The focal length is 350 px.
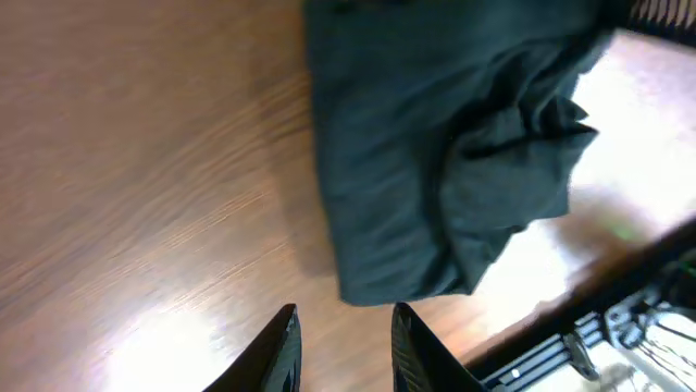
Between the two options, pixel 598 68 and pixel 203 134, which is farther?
pixel 598 68

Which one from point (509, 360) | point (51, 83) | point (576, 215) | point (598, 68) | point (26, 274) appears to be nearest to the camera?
point (51, 83)

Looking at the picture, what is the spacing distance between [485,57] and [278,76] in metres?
0.147

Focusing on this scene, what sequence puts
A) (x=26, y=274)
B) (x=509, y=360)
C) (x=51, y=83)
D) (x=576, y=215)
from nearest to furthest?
(x=51, y=83), (x=26, y=274), (x=576, y=215), (x=509, y=360)

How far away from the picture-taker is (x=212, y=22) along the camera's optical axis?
221 mm

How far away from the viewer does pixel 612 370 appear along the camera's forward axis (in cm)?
43.7

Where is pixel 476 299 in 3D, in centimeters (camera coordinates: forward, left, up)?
(36.1, -13.0, -10.6)

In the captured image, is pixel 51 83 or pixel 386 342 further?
pixel 386 342

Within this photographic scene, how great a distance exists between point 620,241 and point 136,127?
1.539 feet

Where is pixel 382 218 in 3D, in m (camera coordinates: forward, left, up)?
(0.289, -0.026, -0.018)

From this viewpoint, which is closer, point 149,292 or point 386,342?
point 149,292

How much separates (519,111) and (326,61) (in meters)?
0.155

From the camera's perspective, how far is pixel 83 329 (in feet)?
0.898

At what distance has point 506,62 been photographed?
0.263 m

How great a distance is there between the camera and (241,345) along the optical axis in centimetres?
31.4

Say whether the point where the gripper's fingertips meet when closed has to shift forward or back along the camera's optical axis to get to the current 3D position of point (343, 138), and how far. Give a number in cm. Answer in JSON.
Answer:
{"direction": "forward", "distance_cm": 16.2}

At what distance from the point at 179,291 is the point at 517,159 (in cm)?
28.9

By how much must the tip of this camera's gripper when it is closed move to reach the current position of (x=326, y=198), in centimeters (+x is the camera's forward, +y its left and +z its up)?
(18.1, 1.7, 3.2)

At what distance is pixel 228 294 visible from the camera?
29.2cm

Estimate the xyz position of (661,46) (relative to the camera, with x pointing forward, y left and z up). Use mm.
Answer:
(303, -270, 130)

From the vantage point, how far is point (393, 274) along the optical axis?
31.2cm

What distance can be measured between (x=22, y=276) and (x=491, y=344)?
0.430 meters

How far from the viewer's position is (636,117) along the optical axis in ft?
1.064

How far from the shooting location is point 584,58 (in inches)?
10.63

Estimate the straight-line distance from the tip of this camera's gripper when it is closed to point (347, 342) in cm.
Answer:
26.8

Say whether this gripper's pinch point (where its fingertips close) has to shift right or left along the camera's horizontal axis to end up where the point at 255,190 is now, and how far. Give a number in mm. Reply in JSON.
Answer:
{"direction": "left", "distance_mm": 70}
